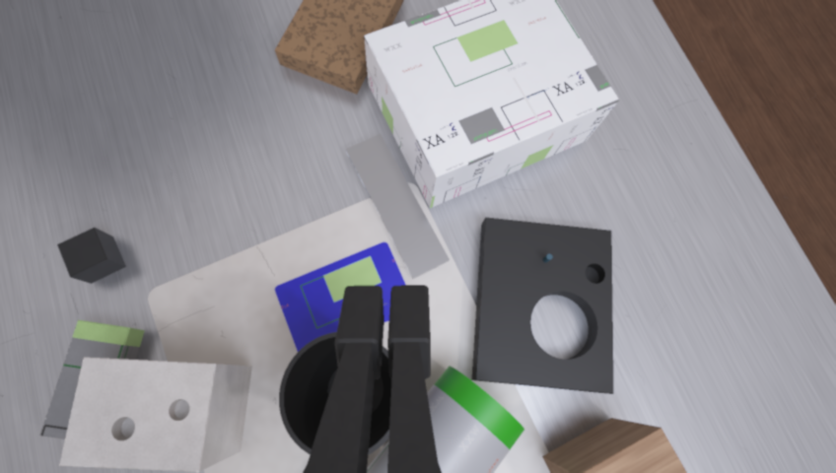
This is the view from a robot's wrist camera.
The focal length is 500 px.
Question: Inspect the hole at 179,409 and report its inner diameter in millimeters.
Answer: about 11mm

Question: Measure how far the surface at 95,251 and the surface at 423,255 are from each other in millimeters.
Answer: about 217mm

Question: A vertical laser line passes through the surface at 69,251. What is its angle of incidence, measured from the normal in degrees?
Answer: about 0°

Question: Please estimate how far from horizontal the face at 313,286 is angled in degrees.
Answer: about 0°

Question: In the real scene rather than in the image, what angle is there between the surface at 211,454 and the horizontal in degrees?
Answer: about 90°

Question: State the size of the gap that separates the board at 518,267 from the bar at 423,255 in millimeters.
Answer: about 22mm

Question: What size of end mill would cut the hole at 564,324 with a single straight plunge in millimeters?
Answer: about 45mm

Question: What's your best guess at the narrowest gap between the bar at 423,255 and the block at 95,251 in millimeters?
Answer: about 175mm

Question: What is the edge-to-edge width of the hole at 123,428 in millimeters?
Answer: about 12mm

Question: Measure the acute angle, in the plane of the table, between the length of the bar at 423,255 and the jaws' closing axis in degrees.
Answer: about 63°

